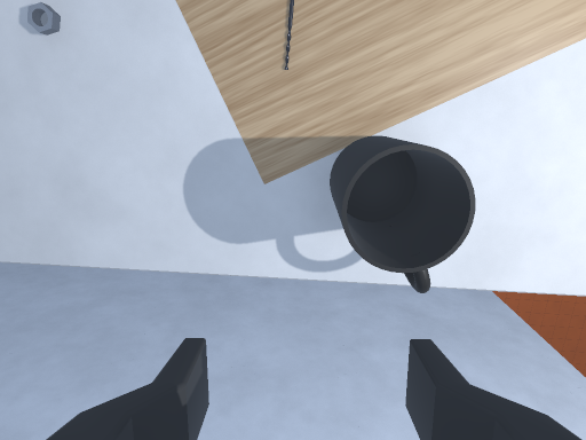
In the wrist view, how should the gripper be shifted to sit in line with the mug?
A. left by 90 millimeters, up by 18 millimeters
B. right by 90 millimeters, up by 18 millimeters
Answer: B
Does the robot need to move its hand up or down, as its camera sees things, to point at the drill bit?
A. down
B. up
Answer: B
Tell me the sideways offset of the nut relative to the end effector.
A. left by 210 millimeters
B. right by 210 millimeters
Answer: A
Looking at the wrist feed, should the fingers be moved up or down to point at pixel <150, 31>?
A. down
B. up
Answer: B
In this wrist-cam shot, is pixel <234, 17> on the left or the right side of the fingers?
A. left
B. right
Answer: A
